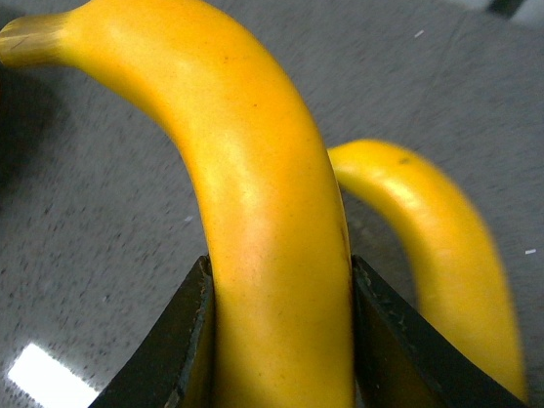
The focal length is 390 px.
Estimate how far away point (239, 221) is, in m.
0.083
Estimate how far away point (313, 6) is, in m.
0.324
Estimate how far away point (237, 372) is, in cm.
7.9
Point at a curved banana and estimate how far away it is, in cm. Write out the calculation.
Location: (464, 298)
Opposite edges: (415, 282), (489, 235)
Size in the image = √((489 - 415)² + (282 - 235)²) = 88 px
Actual size ≈ 4.2 cm
Distance from the camera = focal length · actual size / size in the image = 390 · 4.2 / 88 = 18.6 cm
